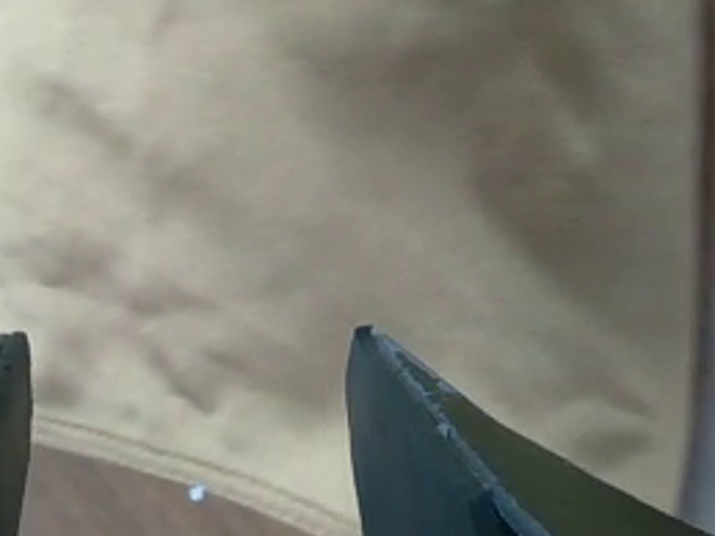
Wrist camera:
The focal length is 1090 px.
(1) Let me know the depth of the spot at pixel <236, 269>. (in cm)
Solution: Roughly 21.0 centimetres
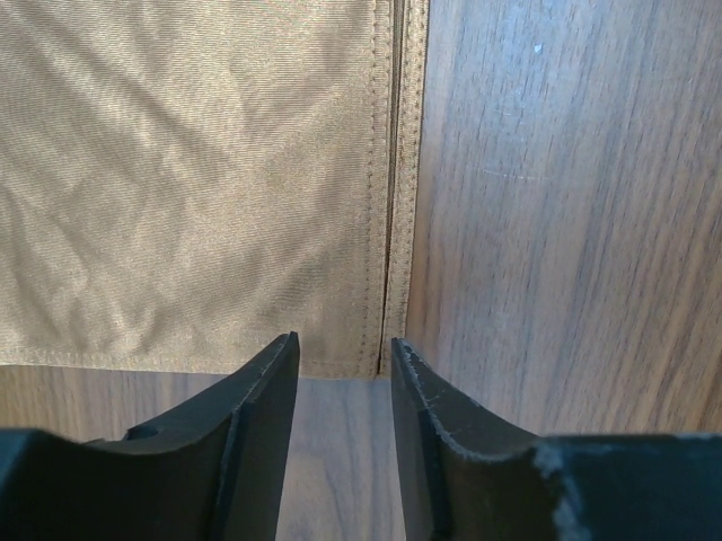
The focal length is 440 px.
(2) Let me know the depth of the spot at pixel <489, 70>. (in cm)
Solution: Roughly 13.5 centimetres
